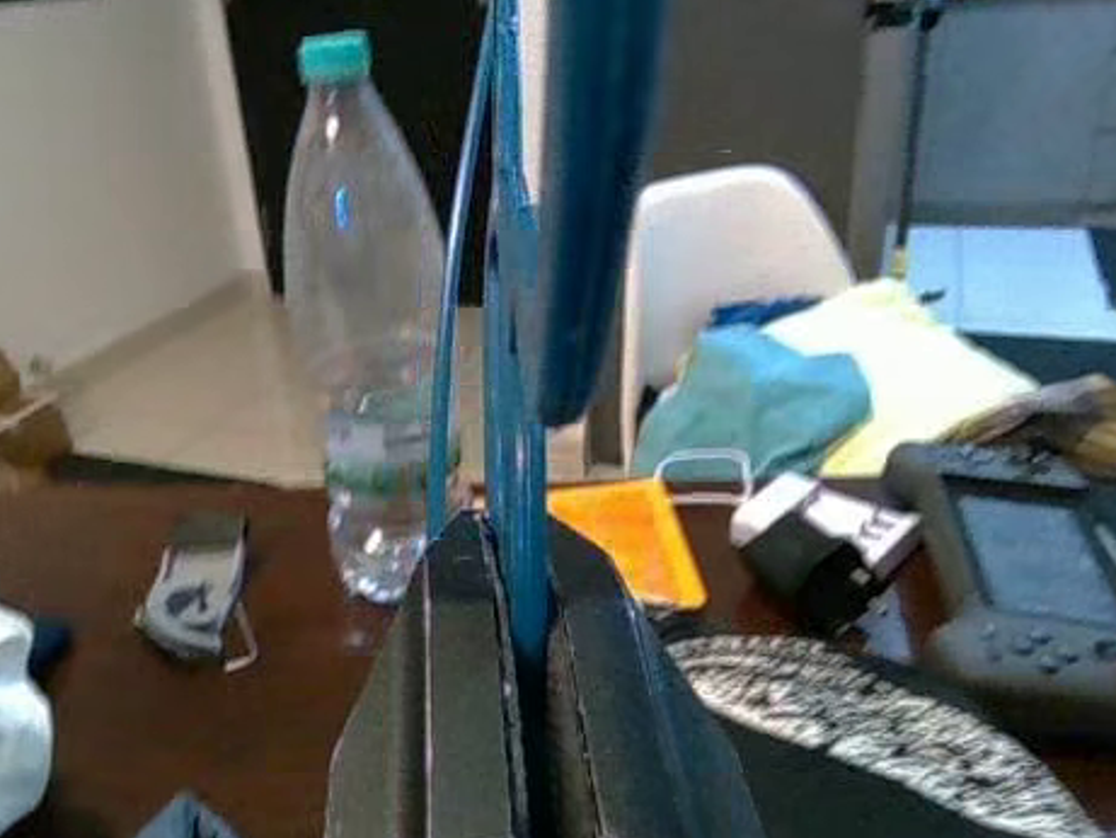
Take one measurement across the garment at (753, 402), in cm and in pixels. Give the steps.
Physical size ≈ 19.4 cm
Edges: (662, 399), (867, 407)
Apparent size = √((867 - 662)² + (407 - 399)²) = 205 px
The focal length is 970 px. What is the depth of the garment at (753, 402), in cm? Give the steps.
Distance = focal length × physical size / apparent size = 970 × 19.4 / 205 = 91.8 cm
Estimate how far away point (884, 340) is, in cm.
100.9
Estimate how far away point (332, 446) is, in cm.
49.2
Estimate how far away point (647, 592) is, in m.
0.49
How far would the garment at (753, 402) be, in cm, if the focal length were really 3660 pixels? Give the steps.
Distance = focal length × physical size / apparent size = 3660 × 19.4 / 205 = 346.4 cm
